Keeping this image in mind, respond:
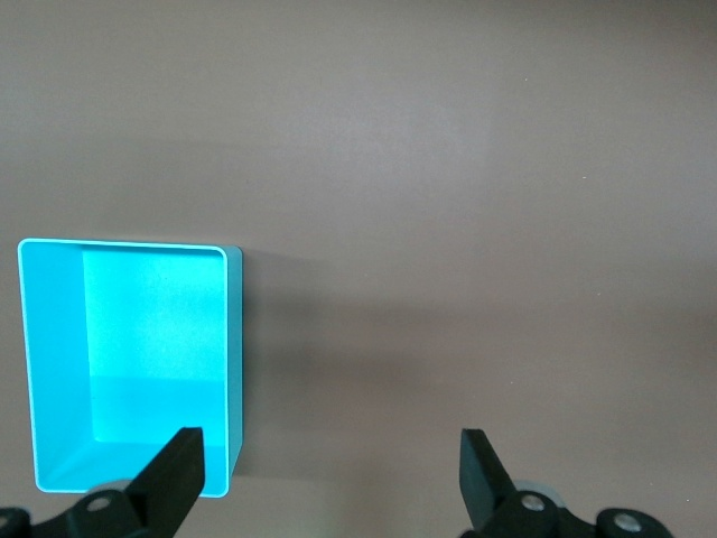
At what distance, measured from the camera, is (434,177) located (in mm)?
583

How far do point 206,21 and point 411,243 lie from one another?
0.389m

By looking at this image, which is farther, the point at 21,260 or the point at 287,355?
the point at 287,355

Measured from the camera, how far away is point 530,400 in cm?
63.5

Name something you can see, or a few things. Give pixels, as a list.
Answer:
- bin (235, 369)

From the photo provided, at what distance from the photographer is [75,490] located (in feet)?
1.799

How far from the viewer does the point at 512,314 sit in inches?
24.17

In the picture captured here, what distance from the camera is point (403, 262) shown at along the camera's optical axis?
601 millimetres

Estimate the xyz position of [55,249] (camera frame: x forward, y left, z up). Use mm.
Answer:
(544, 388, 31)

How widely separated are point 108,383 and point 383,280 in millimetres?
427

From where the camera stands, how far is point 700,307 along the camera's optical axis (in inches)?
24.20

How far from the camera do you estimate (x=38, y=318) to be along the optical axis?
1.710 feet

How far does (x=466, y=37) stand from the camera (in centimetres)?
55.5

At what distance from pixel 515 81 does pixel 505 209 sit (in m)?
0.166

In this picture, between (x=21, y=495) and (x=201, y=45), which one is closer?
(x=201, y=45)

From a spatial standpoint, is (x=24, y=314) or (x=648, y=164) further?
(x=648, y=164)

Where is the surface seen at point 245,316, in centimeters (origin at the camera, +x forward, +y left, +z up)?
(61.2, 16.4, -6.0)

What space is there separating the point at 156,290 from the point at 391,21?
0.478 metres
